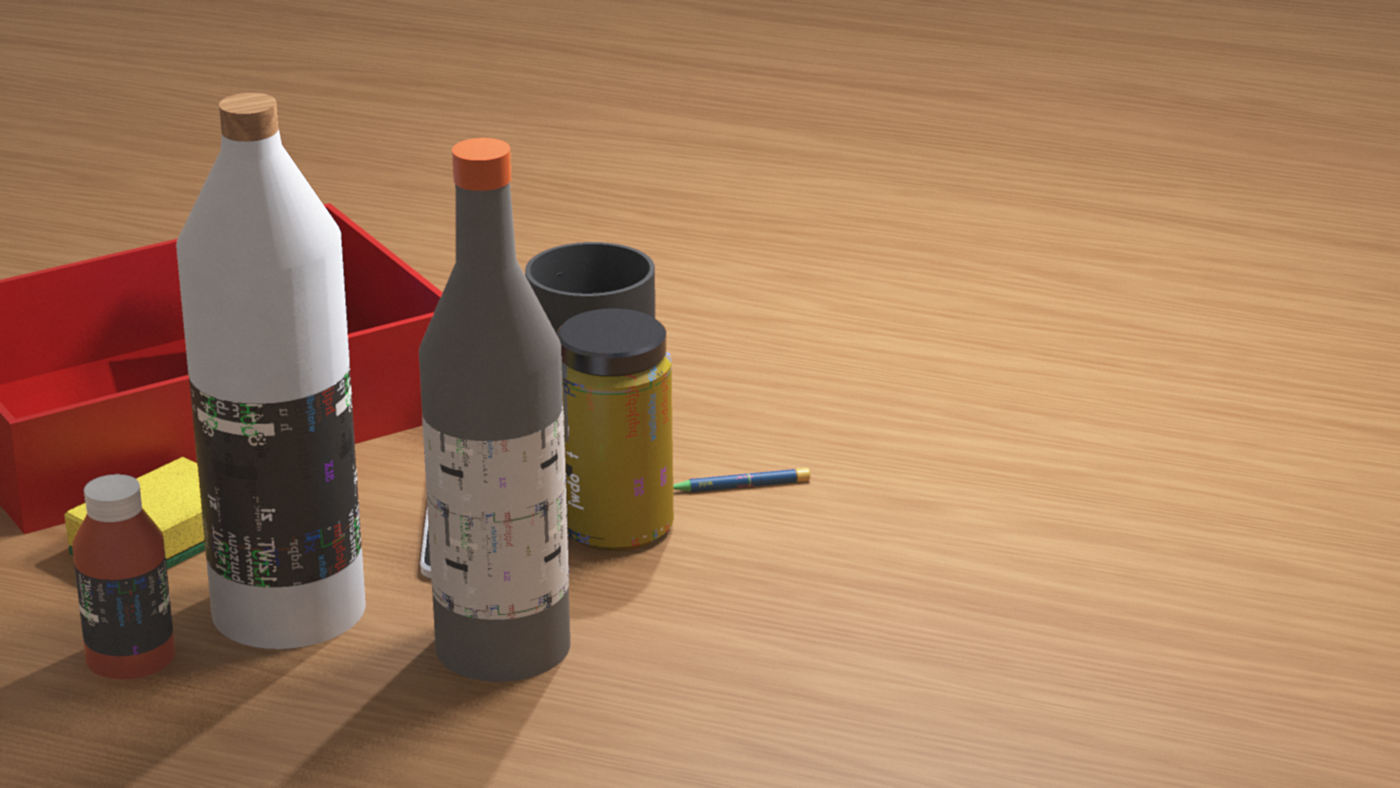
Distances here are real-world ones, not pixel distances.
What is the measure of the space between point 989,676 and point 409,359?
1.508ft

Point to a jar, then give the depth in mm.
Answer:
(617, 428), 1755 mm

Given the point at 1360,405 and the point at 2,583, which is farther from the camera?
the point at 1360,405

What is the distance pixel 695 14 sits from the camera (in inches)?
103.58

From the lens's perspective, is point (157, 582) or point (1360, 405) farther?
point (1360, 405)

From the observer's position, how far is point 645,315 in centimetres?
178.3

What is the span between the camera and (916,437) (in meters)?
1.93

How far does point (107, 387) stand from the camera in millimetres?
1991

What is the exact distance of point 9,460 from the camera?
1.81 metres

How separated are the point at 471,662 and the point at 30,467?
0.32 meters

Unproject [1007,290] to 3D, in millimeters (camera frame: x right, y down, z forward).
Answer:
(215, -72, 2120)

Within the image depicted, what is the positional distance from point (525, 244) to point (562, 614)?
0.57 metres

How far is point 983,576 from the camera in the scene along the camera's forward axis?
1.77 metres

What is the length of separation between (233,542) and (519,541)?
0.549 feet

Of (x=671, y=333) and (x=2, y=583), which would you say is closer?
(x=2, y=583)

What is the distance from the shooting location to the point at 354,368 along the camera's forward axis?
1900mm

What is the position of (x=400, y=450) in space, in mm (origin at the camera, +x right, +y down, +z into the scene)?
(-189, 36, 1915)

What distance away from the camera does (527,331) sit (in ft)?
5.23
